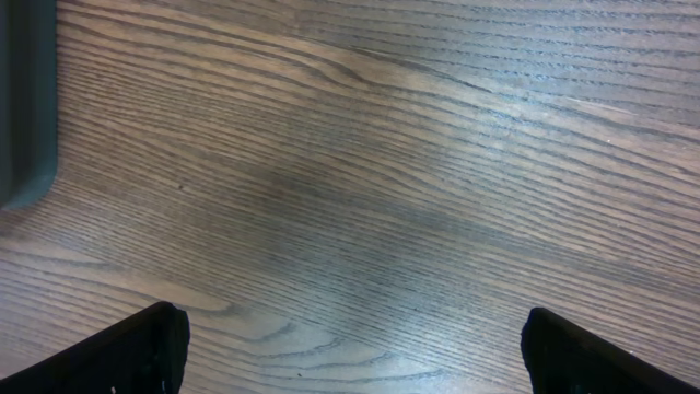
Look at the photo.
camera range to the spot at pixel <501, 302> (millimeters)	198
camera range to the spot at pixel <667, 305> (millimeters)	184
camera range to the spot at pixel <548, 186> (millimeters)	182
